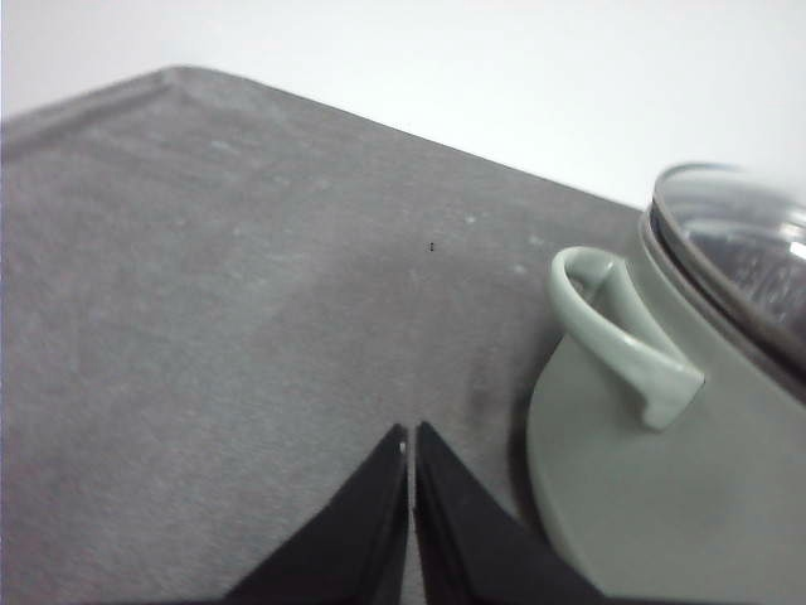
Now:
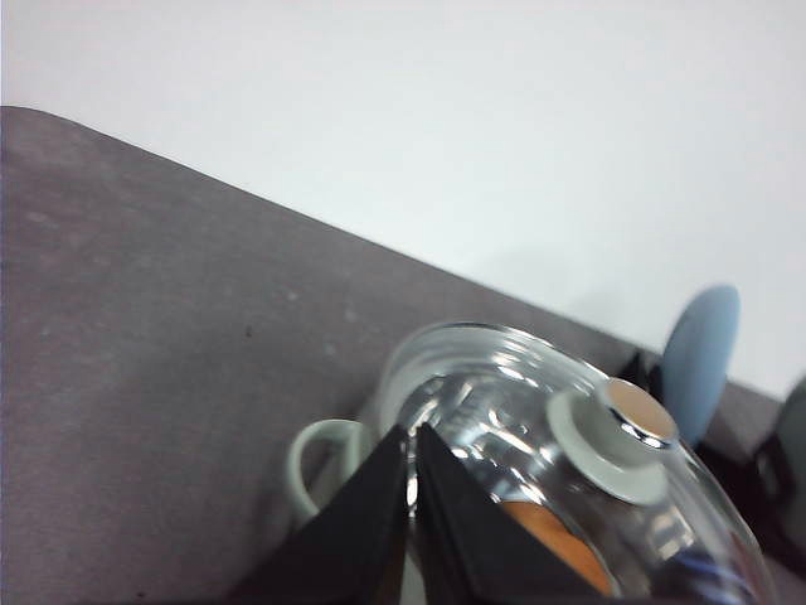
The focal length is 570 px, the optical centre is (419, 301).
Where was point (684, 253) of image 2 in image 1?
out of view
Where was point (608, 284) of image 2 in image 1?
out of view
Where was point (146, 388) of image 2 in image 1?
[338, 286]
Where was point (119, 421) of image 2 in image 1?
[314, 312]
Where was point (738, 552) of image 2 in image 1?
out of view
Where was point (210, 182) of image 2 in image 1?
[375, 125]
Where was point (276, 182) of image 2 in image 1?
[441, 118]
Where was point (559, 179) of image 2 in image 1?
[776, 78]
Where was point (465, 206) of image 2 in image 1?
[655, 124]
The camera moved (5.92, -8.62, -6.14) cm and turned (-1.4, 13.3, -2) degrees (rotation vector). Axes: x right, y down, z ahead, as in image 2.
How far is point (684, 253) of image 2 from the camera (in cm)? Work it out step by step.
Match in image 1: out of view, so can't triangulate
Depth ≈ 82.0 cm
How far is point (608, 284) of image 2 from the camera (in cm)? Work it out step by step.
Match in image 1: out of view, so can't triangulate
Depth ≈ 84.5 cm
